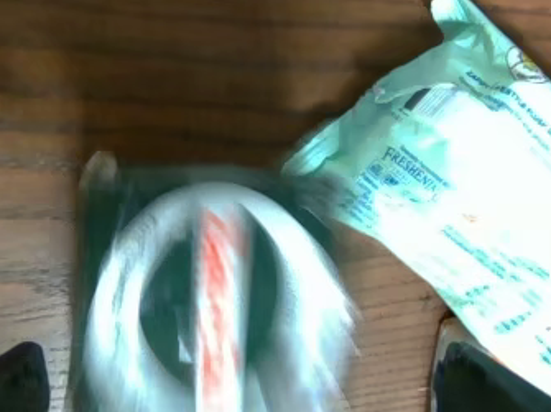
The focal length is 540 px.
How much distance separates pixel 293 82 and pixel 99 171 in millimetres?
62

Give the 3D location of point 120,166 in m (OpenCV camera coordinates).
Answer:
(-0.044, -0.011, 0.149)

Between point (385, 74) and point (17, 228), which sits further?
point (385, 74)

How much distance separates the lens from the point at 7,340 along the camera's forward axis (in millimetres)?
150

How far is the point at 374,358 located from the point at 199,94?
0.360 feet

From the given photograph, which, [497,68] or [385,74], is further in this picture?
[385,74]

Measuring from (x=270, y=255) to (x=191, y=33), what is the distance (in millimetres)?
65

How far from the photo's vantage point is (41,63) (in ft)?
0.45

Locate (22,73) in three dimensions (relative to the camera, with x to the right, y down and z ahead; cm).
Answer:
(-6.7, -3.5, 13.5)

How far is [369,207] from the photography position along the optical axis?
15.1 cm

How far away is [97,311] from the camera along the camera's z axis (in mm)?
133

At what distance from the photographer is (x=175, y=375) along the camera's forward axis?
0.451ft

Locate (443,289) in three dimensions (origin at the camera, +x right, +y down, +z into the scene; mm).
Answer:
(48, 24, 158)

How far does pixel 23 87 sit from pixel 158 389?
8.7 cm

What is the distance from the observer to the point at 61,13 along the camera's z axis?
135 millimetres

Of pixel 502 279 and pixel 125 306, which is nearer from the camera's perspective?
pixel 125 306

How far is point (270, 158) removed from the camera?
0.532 ft

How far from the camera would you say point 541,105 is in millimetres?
141

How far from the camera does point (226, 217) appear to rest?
0.434ft

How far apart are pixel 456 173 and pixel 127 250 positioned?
3.43 inches

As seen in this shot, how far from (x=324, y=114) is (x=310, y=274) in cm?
5.1
